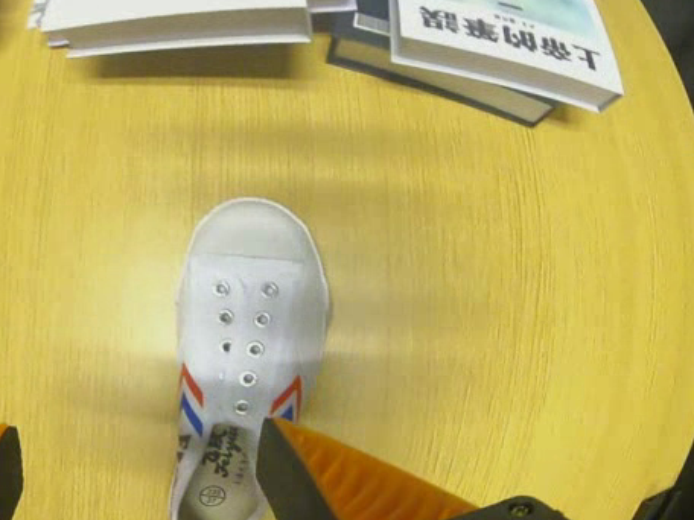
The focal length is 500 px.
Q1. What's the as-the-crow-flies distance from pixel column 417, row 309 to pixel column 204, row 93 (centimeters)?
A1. 22.6

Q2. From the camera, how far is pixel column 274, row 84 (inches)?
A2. 13.4

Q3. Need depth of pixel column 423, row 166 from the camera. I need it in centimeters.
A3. 34.6

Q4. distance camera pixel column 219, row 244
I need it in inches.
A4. 10.7

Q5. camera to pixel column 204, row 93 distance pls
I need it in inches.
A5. 13.1

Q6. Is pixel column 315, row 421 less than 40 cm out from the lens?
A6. yes

